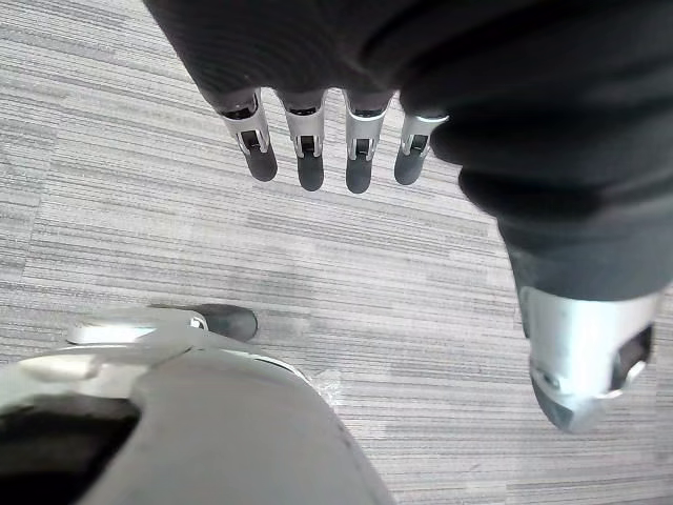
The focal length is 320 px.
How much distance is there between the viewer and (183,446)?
0.331ft

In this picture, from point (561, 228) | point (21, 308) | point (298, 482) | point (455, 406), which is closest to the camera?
point (561, 228)

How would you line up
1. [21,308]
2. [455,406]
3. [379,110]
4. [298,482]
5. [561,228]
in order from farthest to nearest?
[455,406] → [21,308] → [379,110] → [298,482] → [561,228]

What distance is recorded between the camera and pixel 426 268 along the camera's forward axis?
26.44 inches

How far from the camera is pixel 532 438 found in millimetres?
694

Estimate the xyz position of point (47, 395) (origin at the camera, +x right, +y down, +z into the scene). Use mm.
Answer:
(-117, 52, 124)

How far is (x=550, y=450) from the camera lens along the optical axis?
0.704 meters

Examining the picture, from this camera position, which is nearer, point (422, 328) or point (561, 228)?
point (561, 228)

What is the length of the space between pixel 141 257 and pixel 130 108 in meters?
0.258

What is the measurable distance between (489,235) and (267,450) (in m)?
0.722

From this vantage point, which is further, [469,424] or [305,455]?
[469,424]

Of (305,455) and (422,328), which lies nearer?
(305,455)

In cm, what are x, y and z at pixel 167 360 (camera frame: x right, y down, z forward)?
(-9.2, 5.1, 16.6)

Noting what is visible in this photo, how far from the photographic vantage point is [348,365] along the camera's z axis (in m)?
0.599

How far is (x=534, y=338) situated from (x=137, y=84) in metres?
0.711

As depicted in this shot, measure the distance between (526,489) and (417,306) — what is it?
1.495ft

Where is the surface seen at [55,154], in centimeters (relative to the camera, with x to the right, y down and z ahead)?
(-47.9, -17.6, 52.4)

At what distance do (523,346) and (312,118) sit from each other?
0.754 m

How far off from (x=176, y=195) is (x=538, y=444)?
2.927ft

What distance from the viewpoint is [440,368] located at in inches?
25.53

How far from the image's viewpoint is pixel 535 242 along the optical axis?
69 mm

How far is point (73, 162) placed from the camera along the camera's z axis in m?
0.529

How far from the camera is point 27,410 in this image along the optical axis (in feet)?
0.379
